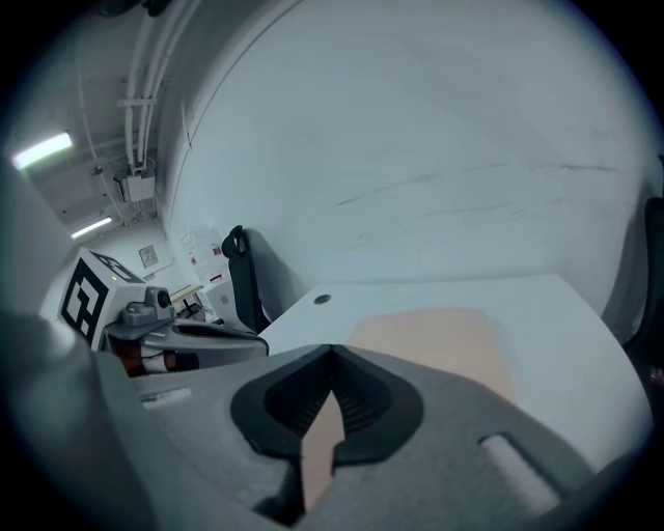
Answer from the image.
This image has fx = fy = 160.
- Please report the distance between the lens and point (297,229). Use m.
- 0.665 m
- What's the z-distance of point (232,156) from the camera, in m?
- 0.694 m
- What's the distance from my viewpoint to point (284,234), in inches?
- 28.3 in
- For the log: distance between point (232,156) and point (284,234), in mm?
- 587 mm
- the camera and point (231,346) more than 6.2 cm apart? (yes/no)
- yes
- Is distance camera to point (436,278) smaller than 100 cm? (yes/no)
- yes
